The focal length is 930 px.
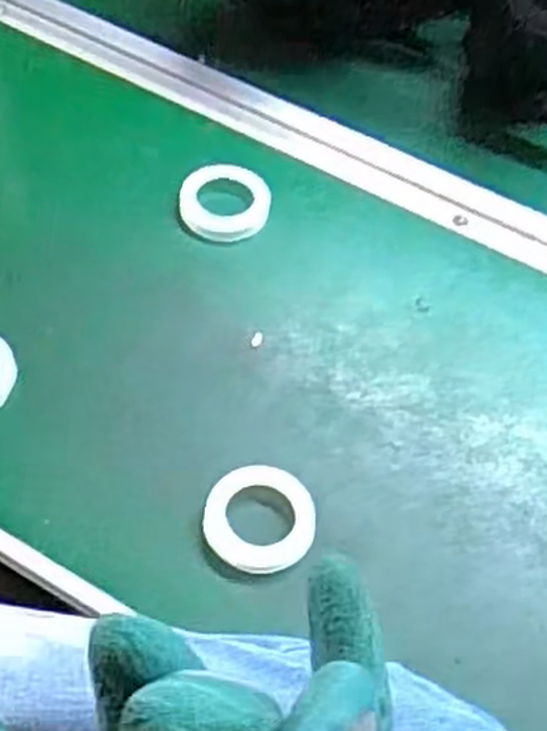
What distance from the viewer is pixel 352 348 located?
56.0 cm

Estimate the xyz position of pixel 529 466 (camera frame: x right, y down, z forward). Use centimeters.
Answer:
(14.5, 5.8, 52.8)

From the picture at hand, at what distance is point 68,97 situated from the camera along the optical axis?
0.68 metres

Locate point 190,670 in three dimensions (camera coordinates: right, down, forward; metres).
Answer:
(-0.022, 0.082, 0.245)

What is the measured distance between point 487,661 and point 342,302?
9.01 inches

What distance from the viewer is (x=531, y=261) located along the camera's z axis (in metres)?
0.62

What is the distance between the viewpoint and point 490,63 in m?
0.70

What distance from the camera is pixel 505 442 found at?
535mm

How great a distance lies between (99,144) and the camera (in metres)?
0.66

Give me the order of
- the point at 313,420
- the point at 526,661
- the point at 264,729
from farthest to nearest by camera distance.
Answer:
1. the point at 313,420
2. the point at 526,661
3. the point at 264,729

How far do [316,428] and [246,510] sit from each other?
68 mm

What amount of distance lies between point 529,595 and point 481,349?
15.7 cm

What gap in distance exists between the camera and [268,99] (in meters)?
0.67

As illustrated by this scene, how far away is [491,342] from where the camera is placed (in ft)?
1.89

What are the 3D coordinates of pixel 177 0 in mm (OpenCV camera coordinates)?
(-78, -295, 777)

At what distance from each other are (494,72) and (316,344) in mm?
281

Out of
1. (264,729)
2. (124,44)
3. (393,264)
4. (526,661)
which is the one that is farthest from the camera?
(124,44)

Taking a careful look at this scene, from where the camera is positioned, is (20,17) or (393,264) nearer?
(393,264)

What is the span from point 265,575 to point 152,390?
0.462 ft

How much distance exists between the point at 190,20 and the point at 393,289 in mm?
344

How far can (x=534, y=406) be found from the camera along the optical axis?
1.803 ft

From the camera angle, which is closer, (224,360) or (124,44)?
(224,360)
